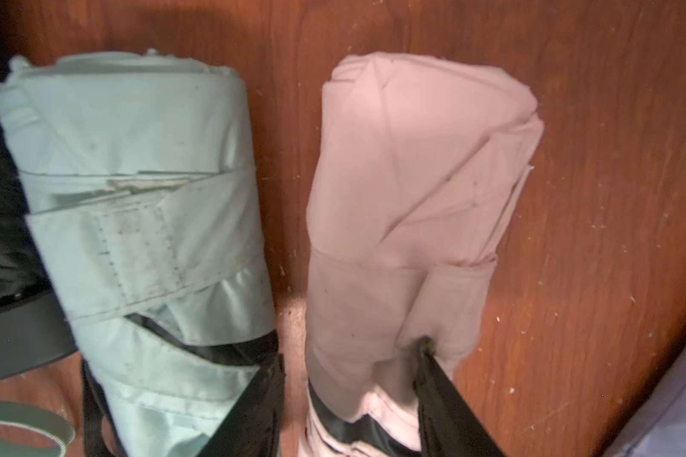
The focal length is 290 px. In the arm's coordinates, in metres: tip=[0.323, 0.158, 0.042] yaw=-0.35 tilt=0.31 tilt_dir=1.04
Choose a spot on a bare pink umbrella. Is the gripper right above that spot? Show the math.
Bare pink umbrella: pixel (431, 126)
Where the gripper would land: (351, 319)
Gap right in the image ≈ 0.019 m
Gap up in the image ≈ 0.073 m
Image right, in the arm's axes = (cos(yaw), sin(yaw)) = (cos(-0.35), sin(-0.35)) = (0.939, -0.343)
Image up, in the arm's axes = (-sin(yaw), cos(yaw)) = (0.343, 0.939)
Move = gap right × image right + gap up × image up = 0.019 × (0.939, -0.343) + 0.073 × (0.343, 0.939) = (0.043, 0.062) m
New position = tip + move = (0.323, 0.158) + (0.043, 0.062) = (0.366, 0.220) m
Distance to move = √(0.043² + 0.062²) = 0.075 m
Lined up (within 0.02 m)? 0.075 ≥ 0.02, so no
